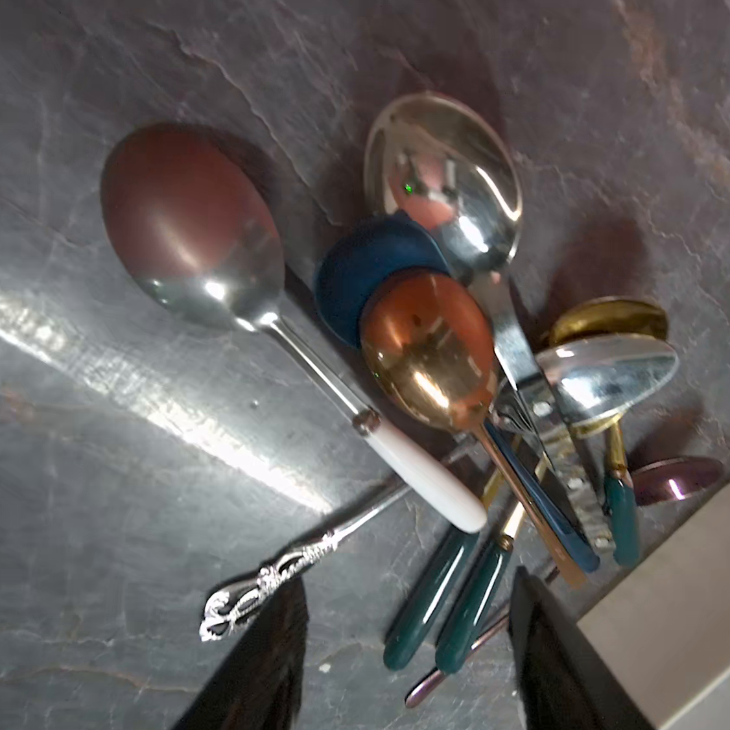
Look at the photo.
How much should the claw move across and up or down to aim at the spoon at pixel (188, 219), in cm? left 5 centimeters, then up 7 centimeters
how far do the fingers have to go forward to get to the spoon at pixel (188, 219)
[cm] roughly 4 centimeters
